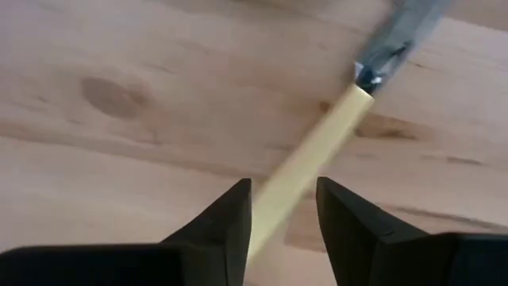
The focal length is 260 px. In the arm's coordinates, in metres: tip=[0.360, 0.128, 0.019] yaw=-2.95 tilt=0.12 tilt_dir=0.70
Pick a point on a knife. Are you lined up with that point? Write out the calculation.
Knife: at (317, 156)
Going straight down, the gripper lands at: (284, 158)
Gap right in the image ≈ 0.018 m
Gap up in the image ≈ 0.003 m
Image right, in the arm's axes = (cos(yaw), sin(yaw)) = (cos(-2.95), sin(-2.95)) = (-0.982, -0.190)
Image up, in the arm's axes = (-sin(yaw), cos(yaw)) = (0.190, -0.982)
Move = gap right · image right + gap up · image up = 0.018 · (-0.982, -0.190) + 0.003 · (0.190, -0.982) = (-0.017, -0.006) m
Goal = tip + move = (0.360, 0.128) + (-0.017, -0.006) = (0.343, 0.122) m
Length of the move = √((-0.017)² + (-0.006)²) = 0.018 m
Lined up (within 0.02 m)? 0.018 < 0.02, so yes
